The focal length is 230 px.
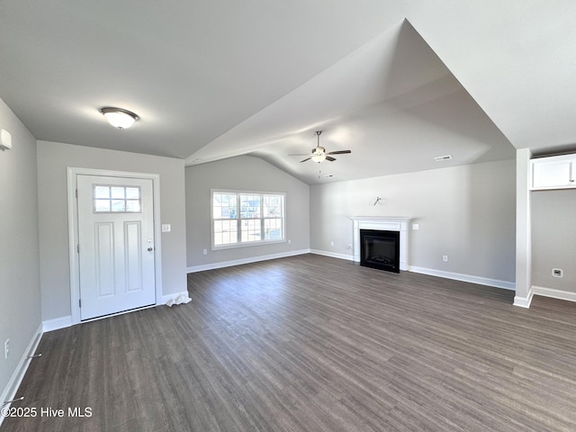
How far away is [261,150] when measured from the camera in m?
6.06

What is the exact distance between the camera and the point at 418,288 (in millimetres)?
4547

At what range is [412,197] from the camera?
577cm

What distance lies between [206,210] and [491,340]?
5877 mm

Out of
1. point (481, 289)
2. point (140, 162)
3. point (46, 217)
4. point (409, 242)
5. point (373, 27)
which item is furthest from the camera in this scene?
point (409, 242)

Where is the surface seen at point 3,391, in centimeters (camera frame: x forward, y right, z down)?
(181, -221, 136)

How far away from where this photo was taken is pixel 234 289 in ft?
15.1

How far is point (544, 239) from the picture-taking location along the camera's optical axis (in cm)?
405

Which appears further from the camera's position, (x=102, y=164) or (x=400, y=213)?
(x=400, y=213)

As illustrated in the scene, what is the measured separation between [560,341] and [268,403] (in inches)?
132

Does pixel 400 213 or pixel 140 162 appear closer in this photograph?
pixel 140 162

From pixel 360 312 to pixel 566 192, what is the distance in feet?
12.9

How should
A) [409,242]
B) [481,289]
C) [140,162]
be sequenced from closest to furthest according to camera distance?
[140,162] < [481,289] < [409,242]

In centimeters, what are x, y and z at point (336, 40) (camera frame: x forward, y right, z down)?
(136, 28, -103)

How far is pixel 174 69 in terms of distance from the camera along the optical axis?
153 centimetres

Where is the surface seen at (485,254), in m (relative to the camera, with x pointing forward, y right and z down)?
(4.68, 3.96, 0.77)

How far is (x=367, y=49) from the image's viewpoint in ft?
5.11

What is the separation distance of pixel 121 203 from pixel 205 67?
289 centimetres

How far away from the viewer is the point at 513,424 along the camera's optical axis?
1646 millimetres

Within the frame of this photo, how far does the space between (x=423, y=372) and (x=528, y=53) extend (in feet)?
8.77

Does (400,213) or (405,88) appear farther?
(400,213)

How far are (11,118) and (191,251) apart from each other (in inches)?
165

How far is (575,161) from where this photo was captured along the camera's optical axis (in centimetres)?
318
